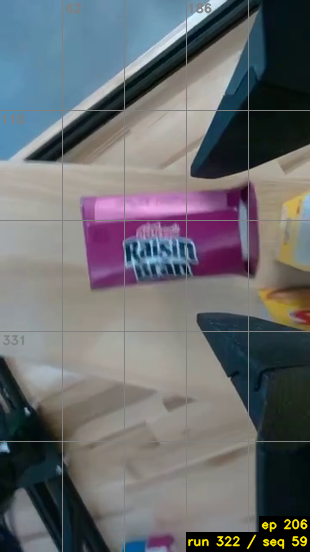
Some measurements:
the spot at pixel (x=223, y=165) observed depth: 3.7 in
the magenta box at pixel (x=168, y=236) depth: 4.1 in
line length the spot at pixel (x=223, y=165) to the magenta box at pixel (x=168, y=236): 1.2 in
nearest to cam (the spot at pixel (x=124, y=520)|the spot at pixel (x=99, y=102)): the spot at pixel (x=99, y=102)
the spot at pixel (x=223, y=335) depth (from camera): 3.0 in
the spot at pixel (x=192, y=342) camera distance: 9.6 in
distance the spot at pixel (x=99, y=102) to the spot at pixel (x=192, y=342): 12.9 in
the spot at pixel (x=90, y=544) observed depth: 18.1 in
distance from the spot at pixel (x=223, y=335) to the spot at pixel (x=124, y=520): 22.0 in
